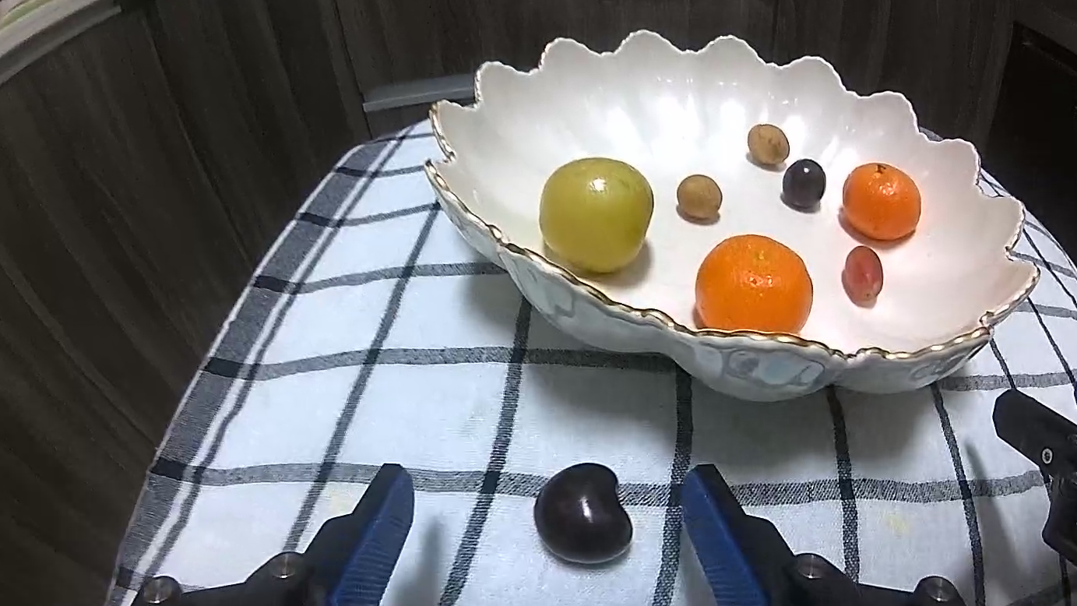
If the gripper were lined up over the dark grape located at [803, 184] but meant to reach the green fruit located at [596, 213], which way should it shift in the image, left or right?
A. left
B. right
A. left
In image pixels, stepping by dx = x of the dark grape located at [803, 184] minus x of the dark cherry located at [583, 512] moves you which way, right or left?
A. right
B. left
A. right
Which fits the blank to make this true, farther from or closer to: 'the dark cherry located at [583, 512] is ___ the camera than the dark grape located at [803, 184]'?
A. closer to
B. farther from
A. closer to
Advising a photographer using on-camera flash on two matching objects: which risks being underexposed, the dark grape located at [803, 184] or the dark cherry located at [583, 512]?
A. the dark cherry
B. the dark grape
B. the dark grape
